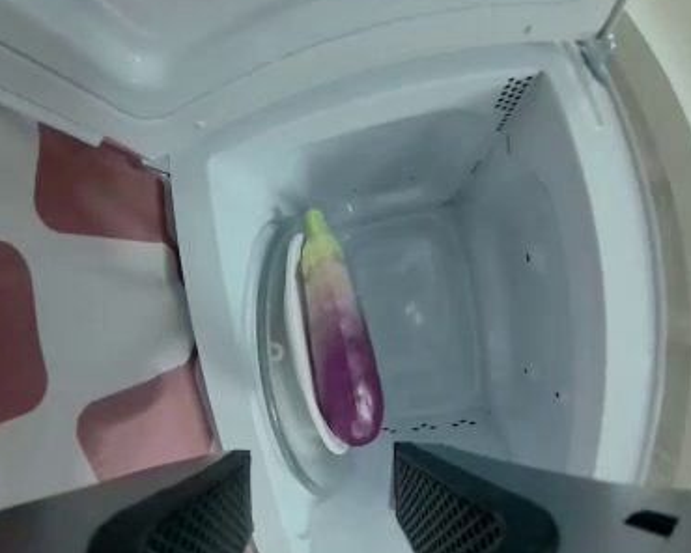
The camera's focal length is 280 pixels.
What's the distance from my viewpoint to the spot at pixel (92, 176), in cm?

10.7

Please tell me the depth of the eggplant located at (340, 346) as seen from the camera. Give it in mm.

175

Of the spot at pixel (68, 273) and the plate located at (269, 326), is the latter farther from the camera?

Yes.

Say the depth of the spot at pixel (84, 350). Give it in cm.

9.0

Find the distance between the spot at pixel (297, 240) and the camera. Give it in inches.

7.2

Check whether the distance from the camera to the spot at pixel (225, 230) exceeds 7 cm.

Yes.

